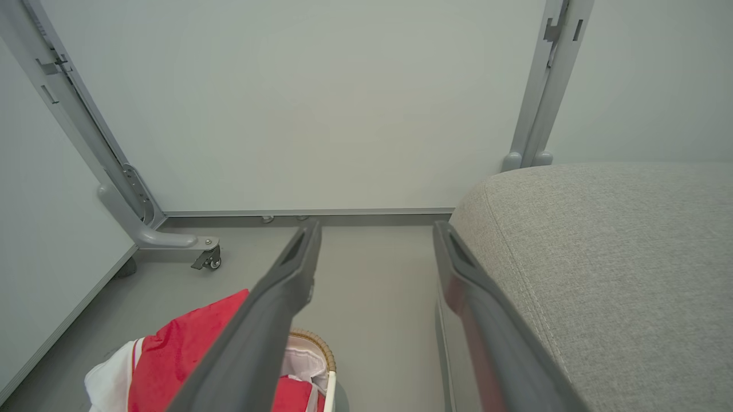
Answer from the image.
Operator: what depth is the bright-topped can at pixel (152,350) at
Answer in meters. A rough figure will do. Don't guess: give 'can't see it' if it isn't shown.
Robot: can't see it
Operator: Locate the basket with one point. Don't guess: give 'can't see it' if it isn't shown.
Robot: (320,349)
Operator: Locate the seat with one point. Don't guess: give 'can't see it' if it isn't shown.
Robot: (602,257)
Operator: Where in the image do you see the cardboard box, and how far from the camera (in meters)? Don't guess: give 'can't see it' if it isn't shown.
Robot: can't see it
